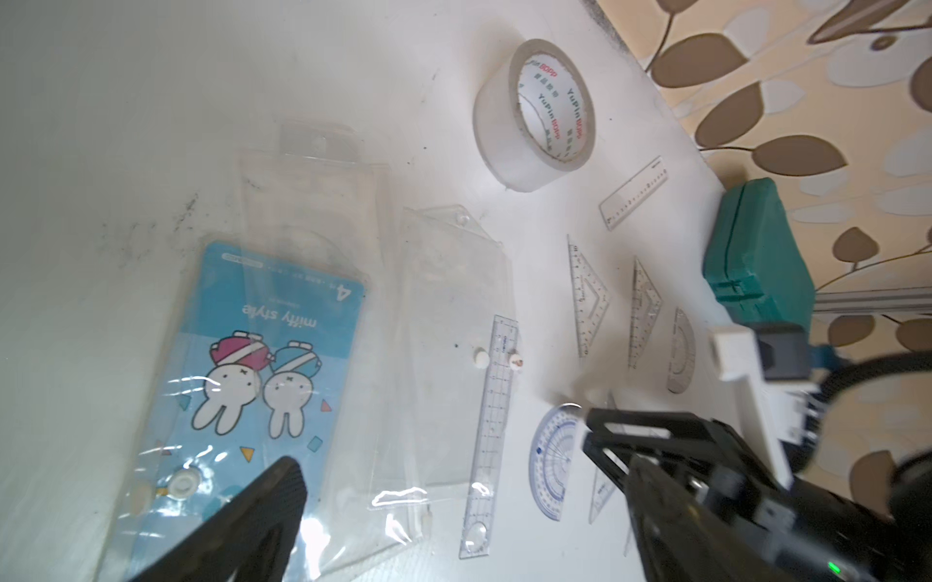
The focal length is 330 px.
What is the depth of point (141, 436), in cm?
14.8
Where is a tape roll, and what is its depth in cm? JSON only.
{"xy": [525, 130], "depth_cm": 23.1}
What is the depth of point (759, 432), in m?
0.20
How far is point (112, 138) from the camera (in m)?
0.15
